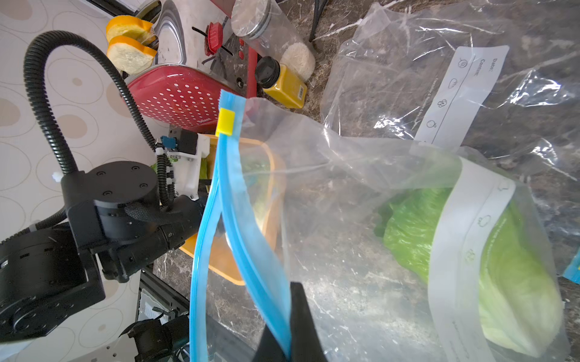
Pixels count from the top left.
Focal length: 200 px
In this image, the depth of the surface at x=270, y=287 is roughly 3.1 in.
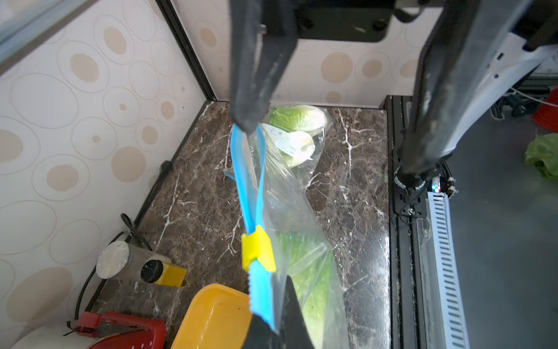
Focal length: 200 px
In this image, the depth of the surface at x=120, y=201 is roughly 23.3 in.
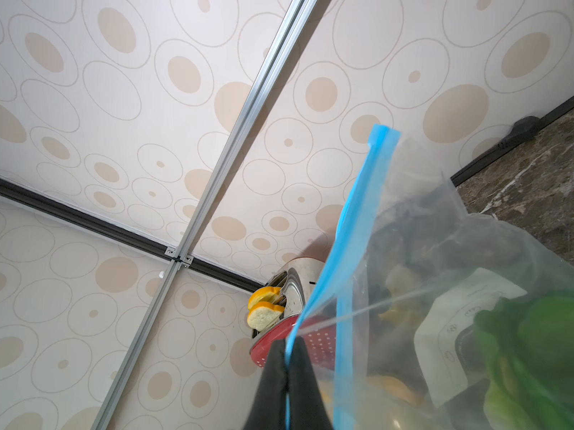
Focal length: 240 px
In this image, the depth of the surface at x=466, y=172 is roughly 19.2 in.
